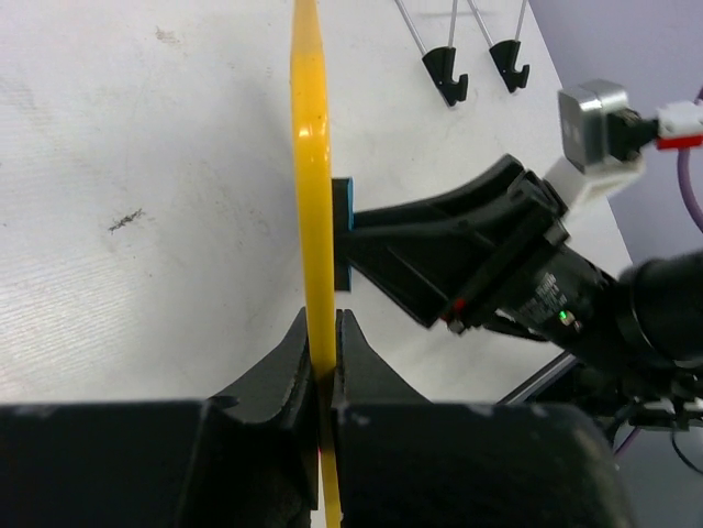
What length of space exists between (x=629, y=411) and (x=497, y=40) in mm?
529

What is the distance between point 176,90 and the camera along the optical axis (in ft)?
1.196

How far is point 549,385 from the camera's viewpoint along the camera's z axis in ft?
1.702

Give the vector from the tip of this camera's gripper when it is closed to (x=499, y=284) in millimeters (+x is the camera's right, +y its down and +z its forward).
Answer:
(90, -8, 96)

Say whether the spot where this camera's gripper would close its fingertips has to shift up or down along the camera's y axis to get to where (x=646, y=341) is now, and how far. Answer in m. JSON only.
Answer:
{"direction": "down", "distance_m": 0.023}

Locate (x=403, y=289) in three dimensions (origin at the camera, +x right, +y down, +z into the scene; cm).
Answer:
(3.3, 1.3, 26.6)

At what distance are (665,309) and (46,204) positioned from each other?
389 millimetres

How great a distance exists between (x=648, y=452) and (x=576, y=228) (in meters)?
0.335

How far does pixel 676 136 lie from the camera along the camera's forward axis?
19.5 cm

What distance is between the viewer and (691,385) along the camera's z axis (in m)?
0.266

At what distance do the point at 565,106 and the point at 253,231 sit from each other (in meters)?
0.251

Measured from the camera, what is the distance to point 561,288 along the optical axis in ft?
0.822

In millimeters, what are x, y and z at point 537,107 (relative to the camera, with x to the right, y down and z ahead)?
(287, -246, 652)

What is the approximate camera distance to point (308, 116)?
7.7 centimetres

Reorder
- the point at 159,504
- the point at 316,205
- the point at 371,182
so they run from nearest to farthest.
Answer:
the point at 159,504
the point at 316,205
the point at 371,182

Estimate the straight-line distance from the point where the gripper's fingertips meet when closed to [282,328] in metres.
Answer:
0.228

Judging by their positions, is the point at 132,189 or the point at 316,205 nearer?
the point at 316,205

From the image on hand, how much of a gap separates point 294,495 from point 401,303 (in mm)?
202

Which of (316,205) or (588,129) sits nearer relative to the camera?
(316,205)

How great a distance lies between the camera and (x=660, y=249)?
72.2 centimetres

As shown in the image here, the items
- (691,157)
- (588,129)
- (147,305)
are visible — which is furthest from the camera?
(691,157)

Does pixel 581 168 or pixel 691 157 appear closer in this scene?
pixel 581 168

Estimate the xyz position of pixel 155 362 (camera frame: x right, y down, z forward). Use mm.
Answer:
(-141, 68, 313)

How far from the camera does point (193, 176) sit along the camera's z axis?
0.357m

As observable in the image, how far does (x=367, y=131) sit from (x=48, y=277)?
32.3 centimetres

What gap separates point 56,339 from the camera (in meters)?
0.285

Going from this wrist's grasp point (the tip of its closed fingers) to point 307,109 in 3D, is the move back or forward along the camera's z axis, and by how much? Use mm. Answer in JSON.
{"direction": "back", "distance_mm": 72}
